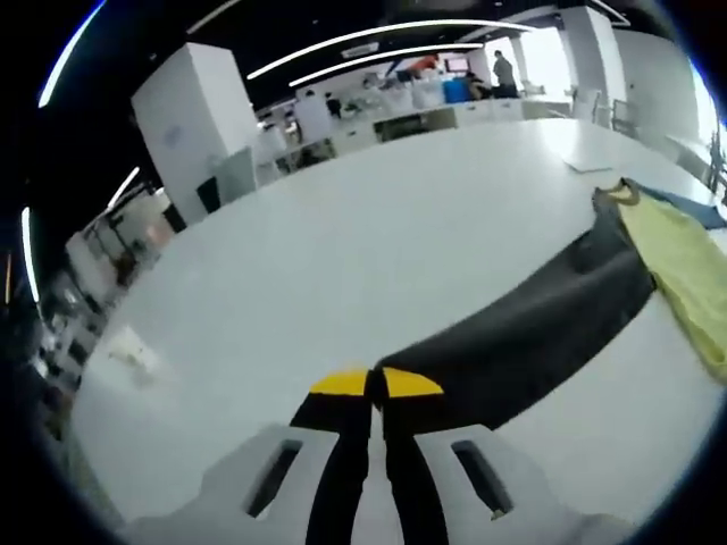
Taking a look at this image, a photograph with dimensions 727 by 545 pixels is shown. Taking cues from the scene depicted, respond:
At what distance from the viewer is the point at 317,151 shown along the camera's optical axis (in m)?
4.326

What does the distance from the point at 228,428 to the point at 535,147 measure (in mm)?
815

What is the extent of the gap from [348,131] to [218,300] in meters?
2.061

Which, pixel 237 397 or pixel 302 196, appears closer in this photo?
pixel 237 397

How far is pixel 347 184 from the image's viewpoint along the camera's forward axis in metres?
0.566

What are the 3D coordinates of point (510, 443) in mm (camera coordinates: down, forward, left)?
(116, 107, -90)

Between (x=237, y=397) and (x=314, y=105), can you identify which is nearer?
(x=237, y=397)

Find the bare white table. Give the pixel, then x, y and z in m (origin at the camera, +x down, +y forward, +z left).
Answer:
(340, 261), at (-0.007, 0.319, 0.044)

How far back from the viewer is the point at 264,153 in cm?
206.8

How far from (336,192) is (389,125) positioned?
293.9 centimetres

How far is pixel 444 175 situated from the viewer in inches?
17.68

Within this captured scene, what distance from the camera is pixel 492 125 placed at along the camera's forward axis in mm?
748

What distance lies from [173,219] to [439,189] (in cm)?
324.9

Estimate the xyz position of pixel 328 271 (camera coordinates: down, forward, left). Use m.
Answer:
(0.007, 0.308, 0.057)

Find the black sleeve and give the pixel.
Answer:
[534,334]

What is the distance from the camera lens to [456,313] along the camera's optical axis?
204 millimetres

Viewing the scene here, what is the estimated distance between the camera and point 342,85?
6.125 metres

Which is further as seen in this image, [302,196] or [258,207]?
[258,207]

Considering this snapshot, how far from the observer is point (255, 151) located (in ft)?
7.516

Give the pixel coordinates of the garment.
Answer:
[679,257]
